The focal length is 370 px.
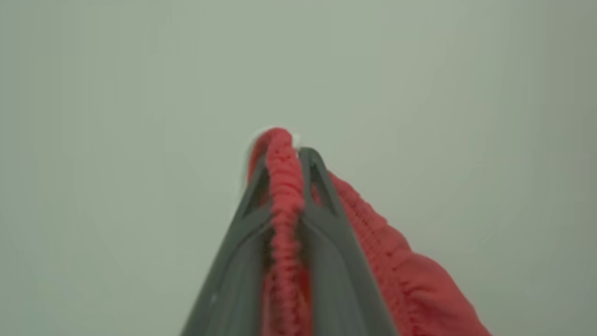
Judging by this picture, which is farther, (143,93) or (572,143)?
(572,143)

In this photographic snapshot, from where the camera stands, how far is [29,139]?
393 mm

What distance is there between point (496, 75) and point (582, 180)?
18.1 centimetres

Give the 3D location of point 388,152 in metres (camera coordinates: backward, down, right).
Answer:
(-0.471, -0.020, 0.114)

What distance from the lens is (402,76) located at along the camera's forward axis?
478 millimetres

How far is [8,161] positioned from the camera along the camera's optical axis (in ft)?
1.295

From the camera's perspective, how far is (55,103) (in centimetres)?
39.2

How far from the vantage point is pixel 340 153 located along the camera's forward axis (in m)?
0.462

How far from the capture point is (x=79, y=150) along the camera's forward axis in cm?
40.5

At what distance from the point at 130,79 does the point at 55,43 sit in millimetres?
89

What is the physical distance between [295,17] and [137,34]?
0.615ft

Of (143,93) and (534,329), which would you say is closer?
(143,93)

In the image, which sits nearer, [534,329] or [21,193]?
[21,193]

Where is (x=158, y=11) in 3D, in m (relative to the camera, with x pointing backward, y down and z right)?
(-0.409, -0.180, -0.161)

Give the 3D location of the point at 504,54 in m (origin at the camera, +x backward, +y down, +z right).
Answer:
(-0.497, -0.153, 0.277)

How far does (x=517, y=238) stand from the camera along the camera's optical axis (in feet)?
1.609

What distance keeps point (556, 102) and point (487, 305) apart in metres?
0.287

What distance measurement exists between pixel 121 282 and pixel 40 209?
0.415 ft

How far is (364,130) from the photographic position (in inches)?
18.47

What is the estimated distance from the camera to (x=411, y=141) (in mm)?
476

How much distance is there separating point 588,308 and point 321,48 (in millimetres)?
495
